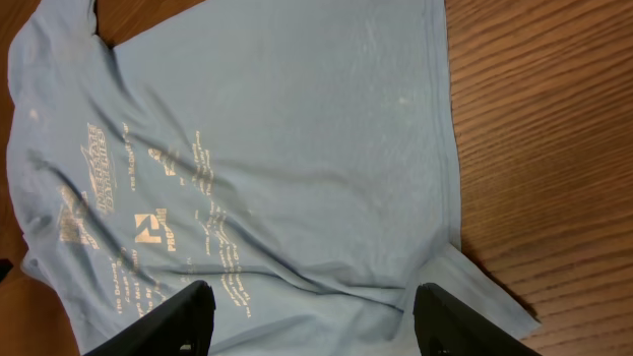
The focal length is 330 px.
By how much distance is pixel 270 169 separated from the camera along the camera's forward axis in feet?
1.097

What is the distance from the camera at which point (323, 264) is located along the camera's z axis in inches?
12.56

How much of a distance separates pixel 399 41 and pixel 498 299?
224 mm

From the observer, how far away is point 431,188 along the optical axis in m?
0.275

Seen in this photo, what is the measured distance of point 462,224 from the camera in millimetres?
267

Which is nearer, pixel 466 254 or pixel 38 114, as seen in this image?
pixel 466 254

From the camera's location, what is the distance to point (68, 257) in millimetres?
478

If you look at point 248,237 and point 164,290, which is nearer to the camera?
point 248,237

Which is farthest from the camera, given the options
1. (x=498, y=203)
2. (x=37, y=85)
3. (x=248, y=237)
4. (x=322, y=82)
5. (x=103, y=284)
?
(x=37, y=85)

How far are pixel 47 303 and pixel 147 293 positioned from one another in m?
0.234

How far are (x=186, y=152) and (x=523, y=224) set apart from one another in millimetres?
338

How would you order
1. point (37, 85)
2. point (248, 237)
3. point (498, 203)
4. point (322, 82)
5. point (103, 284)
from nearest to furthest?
point (498, 203), point (322, 82), point (248, 237), point (103, 284), point (37, 85)

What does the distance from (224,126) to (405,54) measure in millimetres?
197

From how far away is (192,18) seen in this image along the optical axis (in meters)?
0.361

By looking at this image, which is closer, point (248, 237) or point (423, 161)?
point (423, 161)

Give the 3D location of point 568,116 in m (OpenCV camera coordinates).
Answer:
(0.179, -0.044, 0.234)

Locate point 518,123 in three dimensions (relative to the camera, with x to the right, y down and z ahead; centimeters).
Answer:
(15.1, -4.1, 24.6)

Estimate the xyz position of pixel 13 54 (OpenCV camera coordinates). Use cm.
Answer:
(-46.7, -19.0, 49.9)

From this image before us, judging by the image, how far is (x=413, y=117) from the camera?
0.906 ft

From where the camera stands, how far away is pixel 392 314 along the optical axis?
297 millimetres

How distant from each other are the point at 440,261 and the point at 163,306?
24.9 cm

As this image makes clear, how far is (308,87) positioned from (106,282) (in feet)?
1.280

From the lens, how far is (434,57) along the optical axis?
0.265 m
